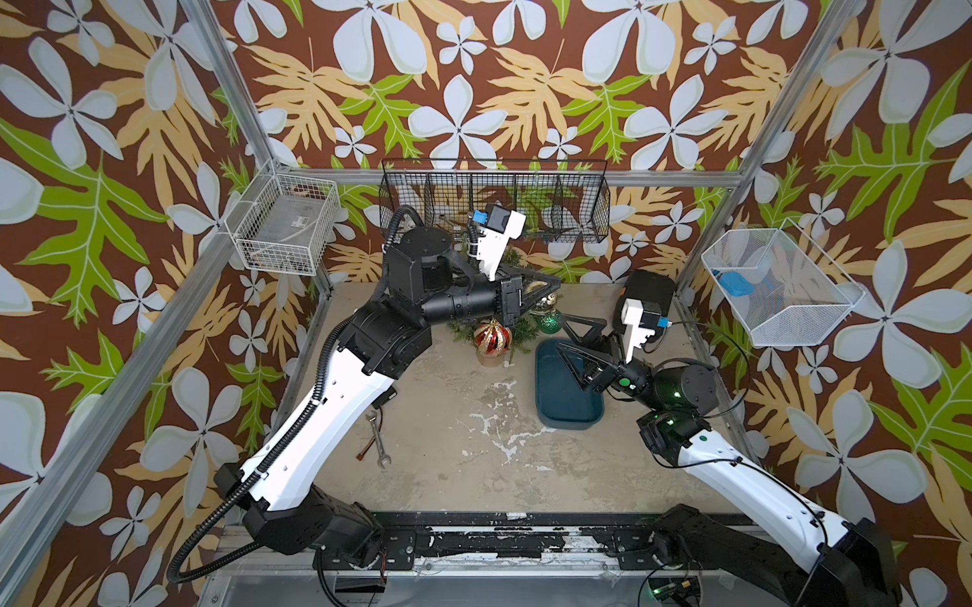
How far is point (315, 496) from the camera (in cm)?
46.5
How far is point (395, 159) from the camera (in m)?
0.93
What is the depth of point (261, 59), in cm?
76.7
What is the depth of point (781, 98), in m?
0.82
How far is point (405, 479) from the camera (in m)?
0.85
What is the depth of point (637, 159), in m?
0.94
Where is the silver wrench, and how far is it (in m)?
(371, 416), 0.936 m
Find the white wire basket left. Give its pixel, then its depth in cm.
(286, 223), 87.4 cm
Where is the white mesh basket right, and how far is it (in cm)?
(797, 297), 80.1 cm
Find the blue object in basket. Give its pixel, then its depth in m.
(735, 282), 0.880 m
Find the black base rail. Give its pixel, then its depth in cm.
(524, 539), 77.4 cm
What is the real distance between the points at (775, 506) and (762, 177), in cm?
82.1
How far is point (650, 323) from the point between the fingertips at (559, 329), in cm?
13.0
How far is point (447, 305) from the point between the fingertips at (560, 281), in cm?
16.4
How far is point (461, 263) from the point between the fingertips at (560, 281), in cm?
17.1
